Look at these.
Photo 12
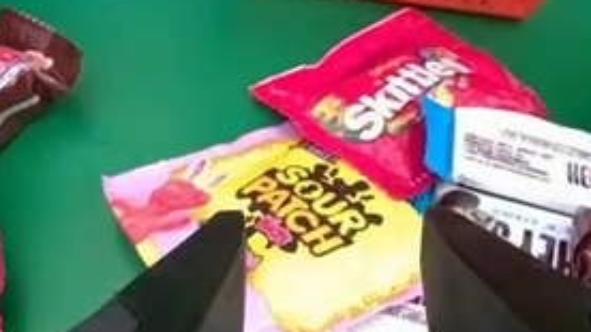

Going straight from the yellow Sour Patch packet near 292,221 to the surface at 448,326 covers 4.2 in.
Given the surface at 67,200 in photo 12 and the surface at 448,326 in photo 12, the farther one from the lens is the surface at 67,200 in photo 12.
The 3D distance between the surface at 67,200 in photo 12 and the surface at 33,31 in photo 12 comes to 2.6 in.
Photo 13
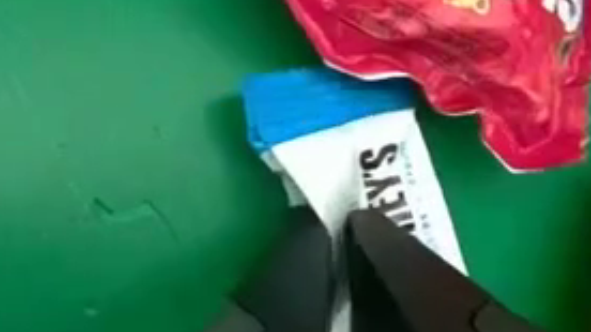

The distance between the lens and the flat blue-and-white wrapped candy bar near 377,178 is 4.4 in.
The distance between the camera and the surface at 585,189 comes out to 5.8 in.
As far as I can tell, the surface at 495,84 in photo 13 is 4.5 in from the camera.
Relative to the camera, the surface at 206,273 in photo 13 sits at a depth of 4.2 in.
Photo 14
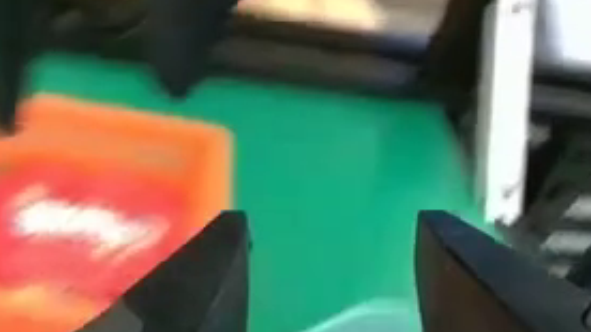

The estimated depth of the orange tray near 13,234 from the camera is 10.8 in.
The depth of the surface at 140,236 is 11.9 in.
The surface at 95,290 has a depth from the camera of 10.7 in.
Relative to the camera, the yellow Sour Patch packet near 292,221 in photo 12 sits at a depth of 7.8 in.
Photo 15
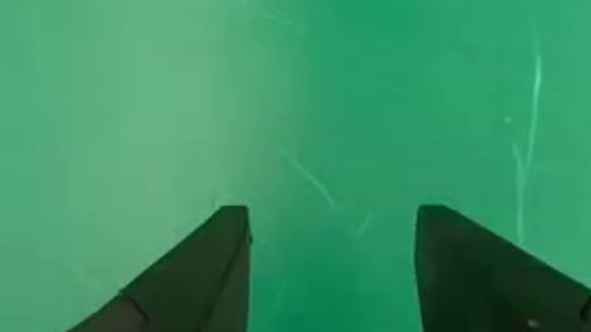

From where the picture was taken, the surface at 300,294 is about 6.4 in away.
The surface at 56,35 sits 6.6 in from the camera.
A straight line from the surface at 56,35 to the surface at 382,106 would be 3.3 in long.
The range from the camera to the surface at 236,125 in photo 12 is 9.6 in.
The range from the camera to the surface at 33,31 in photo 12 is 9.4 in.
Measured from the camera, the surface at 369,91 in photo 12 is 9.6 in away.
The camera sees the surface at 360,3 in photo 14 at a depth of 23.6 in.
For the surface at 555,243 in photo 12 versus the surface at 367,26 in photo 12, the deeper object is the surface at 367,26 in photo 12.
